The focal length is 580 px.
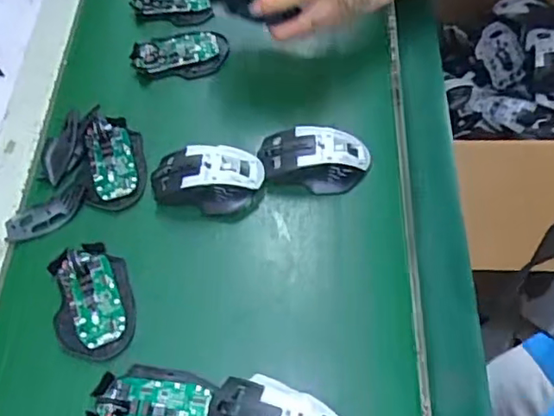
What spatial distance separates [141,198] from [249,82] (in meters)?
0.208

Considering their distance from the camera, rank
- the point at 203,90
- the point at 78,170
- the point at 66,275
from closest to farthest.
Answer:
1. the point at 66,275
2. the point at 78,170
3. the point at 203,90

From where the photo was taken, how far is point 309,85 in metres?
0.710

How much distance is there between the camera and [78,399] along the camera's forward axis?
510 mm

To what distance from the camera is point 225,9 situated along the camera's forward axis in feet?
2.110

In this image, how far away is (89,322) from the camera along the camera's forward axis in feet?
1.760

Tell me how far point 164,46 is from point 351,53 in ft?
0.749

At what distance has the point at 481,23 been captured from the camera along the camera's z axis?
1009 mm

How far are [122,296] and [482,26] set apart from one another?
797 millimetres

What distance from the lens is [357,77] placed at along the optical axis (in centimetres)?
71.2

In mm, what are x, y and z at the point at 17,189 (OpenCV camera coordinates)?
(-278, -20, 621)

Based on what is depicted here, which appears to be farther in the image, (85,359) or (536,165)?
(536,165)

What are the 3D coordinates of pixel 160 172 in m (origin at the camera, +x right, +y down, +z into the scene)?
(-0.122, -0.037, 0.605)

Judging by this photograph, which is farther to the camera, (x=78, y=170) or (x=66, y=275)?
(x=78, y=170)

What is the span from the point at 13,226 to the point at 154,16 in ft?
1.060

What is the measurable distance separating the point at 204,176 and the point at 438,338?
270mm

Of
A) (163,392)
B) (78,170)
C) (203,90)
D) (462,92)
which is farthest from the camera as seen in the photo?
(462,92)

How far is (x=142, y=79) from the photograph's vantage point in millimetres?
695

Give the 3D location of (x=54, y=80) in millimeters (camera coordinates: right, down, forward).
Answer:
(-268, -154, 699)

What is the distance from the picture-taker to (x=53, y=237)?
590 mm

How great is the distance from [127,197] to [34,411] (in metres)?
0.221

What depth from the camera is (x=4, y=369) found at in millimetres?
524

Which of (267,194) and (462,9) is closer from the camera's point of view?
(267,194)
